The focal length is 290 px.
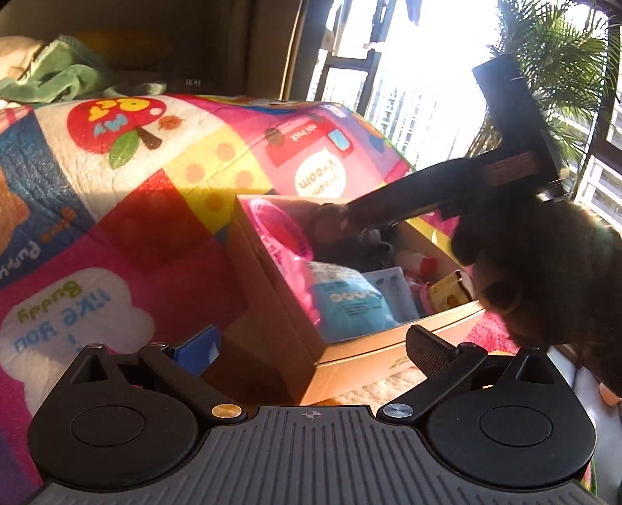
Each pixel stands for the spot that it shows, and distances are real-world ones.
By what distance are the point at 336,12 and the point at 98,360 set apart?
345.4 centimetres

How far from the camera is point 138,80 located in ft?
1.932

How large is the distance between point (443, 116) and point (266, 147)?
2.282 metres

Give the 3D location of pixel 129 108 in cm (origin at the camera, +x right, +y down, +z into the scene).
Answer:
(-22.4, -18.2, 27.2)

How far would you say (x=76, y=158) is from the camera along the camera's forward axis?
0.759 ft

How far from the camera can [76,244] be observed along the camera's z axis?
23.8 cm

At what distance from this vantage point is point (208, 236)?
31.5 centimetres

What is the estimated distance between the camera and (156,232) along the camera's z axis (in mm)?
285

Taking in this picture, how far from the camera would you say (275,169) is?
13.94 inches

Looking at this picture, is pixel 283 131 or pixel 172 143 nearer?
pixel 172 143

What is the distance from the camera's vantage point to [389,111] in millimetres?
2415

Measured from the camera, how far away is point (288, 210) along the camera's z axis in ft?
1.017

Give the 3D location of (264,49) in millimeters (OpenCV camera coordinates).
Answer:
(-113, -499, 568)

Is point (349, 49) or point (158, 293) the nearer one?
point (158, 293)

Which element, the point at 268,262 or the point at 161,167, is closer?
the point at 268,262

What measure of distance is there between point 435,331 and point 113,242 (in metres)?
0.323

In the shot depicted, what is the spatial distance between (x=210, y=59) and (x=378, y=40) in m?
2.137
